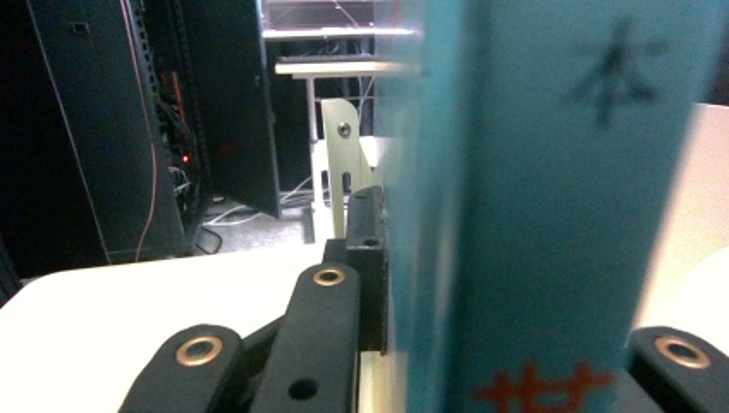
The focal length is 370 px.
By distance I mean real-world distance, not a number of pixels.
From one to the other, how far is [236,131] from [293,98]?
1.082 ft

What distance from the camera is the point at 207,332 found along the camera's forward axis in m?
0.07

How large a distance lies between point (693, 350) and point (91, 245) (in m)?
1.60

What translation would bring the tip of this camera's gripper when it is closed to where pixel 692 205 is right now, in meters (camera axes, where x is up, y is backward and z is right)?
(0.008, -0.106, 0.185)

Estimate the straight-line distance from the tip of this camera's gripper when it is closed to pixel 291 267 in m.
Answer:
0.28

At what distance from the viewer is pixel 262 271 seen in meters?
0.37

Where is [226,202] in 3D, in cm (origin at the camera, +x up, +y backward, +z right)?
(2.7, -206.5, -76.7)

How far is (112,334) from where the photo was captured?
11.47 inches

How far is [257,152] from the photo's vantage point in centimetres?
157.1

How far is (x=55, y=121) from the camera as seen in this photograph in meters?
1.15

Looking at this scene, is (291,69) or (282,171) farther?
(282,171)

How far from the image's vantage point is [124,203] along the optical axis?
1.25m

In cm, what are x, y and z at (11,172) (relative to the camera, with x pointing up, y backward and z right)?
(10.9, -118.0, -112.5)

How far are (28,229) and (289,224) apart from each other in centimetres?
96.9

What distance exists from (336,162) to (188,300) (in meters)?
0.20

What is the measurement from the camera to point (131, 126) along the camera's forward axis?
1168 millimetres

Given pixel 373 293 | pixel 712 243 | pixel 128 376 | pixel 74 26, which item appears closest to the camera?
pixel 373 293

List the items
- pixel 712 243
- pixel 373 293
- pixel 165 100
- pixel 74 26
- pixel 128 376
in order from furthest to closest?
pixel 165 100 → pixel 74 26 → pixel 128 376 → pixel 712 243 → pixel 373 293

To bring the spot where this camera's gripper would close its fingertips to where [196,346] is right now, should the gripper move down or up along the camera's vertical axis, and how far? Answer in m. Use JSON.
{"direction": "down", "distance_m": 0.017}

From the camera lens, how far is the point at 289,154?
1.89 metres

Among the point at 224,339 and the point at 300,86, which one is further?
the point at 300,86

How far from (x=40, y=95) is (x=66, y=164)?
213mm

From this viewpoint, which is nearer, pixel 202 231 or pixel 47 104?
pixel 47 104

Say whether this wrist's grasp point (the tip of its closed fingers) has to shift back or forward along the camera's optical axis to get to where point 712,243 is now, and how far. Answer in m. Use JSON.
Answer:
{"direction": "forward", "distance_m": 0.098}

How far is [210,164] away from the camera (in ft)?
6.14

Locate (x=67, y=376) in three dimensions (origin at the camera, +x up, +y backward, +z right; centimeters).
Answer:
(-11.6, -25.5, -20.5)

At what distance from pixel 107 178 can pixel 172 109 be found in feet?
1.93
